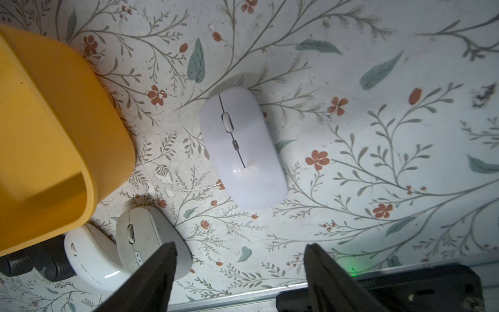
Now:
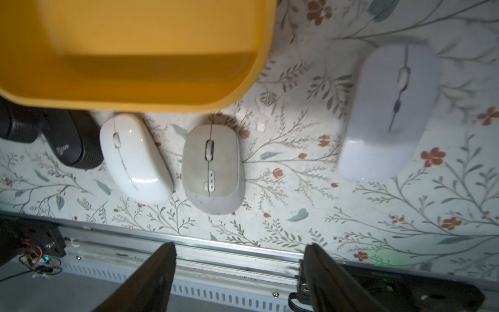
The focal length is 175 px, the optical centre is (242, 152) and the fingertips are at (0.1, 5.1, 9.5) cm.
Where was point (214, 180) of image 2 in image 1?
[141, 259]
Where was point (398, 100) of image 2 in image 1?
[233, 140]
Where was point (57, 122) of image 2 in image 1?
[34, 252]
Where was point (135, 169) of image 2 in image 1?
[95, 268]
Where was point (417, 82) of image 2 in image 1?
[239, 119]
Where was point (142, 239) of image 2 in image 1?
out of view
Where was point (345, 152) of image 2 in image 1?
[231, 192]
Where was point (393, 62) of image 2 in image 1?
[215, 111]
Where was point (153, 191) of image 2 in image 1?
[114, 280]
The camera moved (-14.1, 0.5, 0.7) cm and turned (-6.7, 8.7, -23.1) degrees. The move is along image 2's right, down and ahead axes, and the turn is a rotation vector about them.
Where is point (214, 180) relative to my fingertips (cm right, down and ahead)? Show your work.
In image 1: (141, 259)
Lens distortion: small
Without the rotation = (141, 259) rotated by (6.7, -8.7, 23.1) degrees = (75, 189)
Disparity in x = 75 - 214 = -139 px
Pixels from centre = 75 - 242 = -167 px
Depth = (focal length * move right - pixels from centre * move ahead) / disparity = (175 * (-14.1) - (-167) * 0.7) / (-139) = (-2467.5 - (-116.9)) / (-139) = -2350.6 / (-139) = 16.9 cm
Right of the camera: about -2.7 cm
Down from the camera: about 2.5 cm
From the fingertips = (right, down, depth) - fingertips = (-2.7, 2.5, 16.9) - (0.1, 5.1, 9.5) = (-2.8, -2.6, 7.4) cm
Between the fingers? no
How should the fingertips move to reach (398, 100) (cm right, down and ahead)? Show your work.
In image 1: (233, 140)
Lens distortion: small
Without the rotation = (233, 140) rotated by (6.7, -8.7, 23.1) degrees = (216, 111)
Disparity in x = 216 - 398 = -182 px
Pixels from centre = 216 - 242 = -26 px
Depth = (focal length * move right - pixels from centre * move ahead) / disparity = (175 * (-14.1) - (-26) * 0.7) / (-182) = (-2467.5 - (-18.2)) / (-182) = -2449.3 / (-182) = 13.5 cm
Right of the camera: about 12.1 cm
Down from the camera: about -3.8 cm
From the fingertips = (right, down, depth) - fingertips = (12.1, -3.8, 13.5) - (0.1, 5.1, 9.5) = (12.0, -8.9, 4.0) cm
Between the fingers? no
